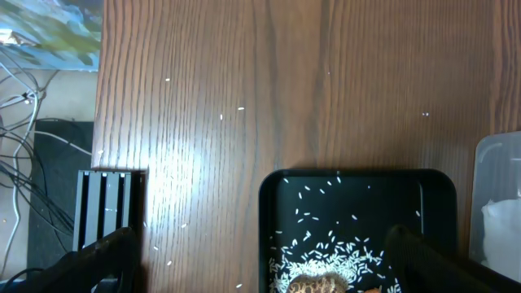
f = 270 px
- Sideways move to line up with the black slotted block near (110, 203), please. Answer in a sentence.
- I'd say 0.163m to the left.
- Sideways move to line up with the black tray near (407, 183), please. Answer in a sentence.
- I'd say 0.158m to the right.
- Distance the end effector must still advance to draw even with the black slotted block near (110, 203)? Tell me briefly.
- 0.155m ahead.
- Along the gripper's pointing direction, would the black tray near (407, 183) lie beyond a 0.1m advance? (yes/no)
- yes
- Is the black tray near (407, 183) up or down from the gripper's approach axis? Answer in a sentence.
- Go down.
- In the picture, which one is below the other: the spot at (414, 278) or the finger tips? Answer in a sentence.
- In the picture, the spot at (414, 278) is below the finger tips.
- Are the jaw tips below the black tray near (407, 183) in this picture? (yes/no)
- Yes.
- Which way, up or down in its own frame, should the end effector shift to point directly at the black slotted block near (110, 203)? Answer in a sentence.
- It's down.
